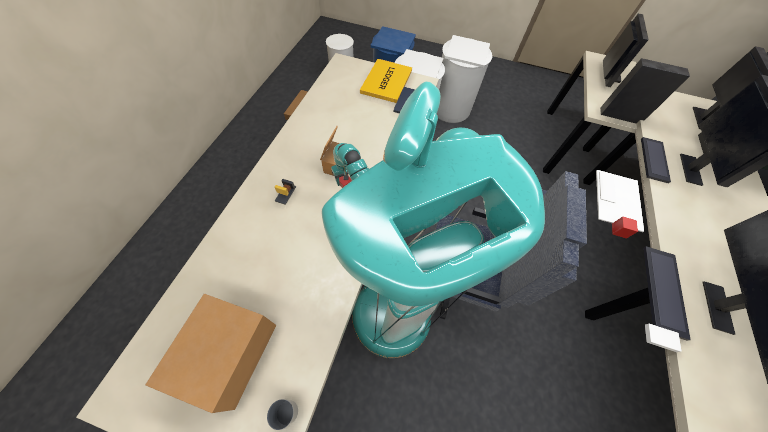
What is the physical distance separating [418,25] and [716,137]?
3243 millimetres

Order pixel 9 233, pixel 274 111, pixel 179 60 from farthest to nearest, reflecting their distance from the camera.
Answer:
pixel 274 111, pixel 179 60, pixel 9 233

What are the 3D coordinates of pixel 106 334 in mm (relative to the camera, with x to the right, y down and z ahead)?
(-1889, 807, 2054)

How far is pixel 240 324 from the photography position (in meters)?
1.230

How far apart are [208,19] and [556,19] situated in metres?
3.498

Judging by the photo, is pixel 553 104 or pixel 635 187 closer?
pixel 635 187

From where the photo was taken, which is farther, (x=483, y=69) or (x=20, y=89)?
(x=483, y=69)

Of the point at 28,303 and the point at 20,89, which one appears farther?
the point at 28,303

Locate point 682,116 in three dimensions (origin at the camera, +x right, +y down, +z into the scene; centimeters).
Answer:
(233.7, -77.9, 236.3)

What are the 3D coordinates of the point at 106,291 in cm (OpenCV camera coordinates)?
(-201.9, 54.9, 219.6)

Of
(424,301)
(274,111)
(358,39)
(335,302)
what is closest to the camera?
(424,301)

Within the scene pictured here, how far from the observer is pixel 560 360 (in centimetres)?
211.7

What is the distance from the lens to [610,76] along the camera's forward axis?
8.214 feet

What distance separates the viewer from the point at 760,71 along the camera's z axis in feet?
6.450

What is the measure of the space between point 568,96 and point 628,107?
1.483 metres

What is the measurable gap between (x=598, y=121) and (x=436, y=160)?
2.262 metres

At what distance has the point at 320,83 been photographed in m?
2.342

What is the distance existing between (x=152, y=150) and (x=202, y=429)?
6.824ft

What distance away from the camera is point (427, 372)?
203.7 cm

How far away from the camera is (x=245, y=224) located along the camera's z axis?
170.2cm

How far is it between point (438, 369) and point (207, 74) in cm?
304.0

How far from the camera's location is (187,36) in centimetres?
235.4

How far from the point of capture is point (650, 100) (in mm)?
2182
